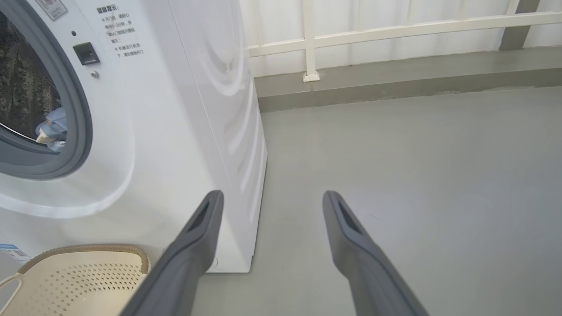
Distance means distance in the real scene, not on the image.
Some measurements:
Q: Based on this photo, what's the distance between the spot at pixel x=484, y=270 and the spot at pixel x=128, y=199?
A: Approx. 62.4 cm
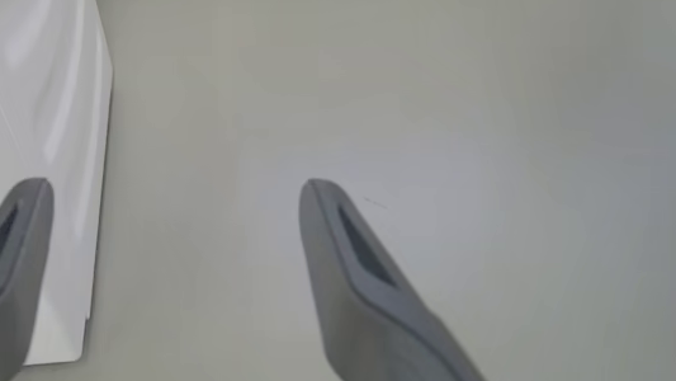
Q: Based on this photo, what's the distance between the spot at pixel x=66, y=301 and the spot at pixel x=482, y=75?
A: Approx. 53.1 cm
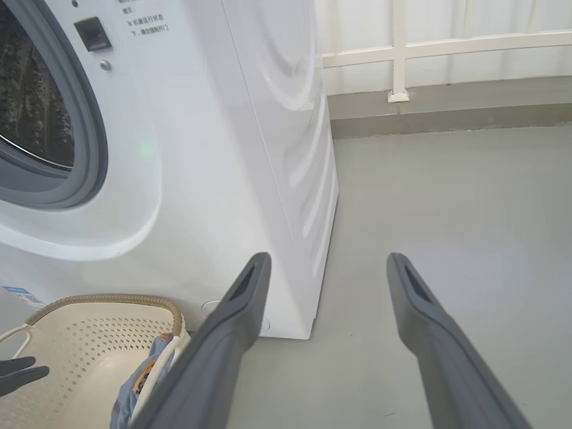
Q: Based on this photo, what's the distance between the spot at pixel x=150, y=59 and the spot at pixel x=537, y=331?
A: Approx. 57.6 cm
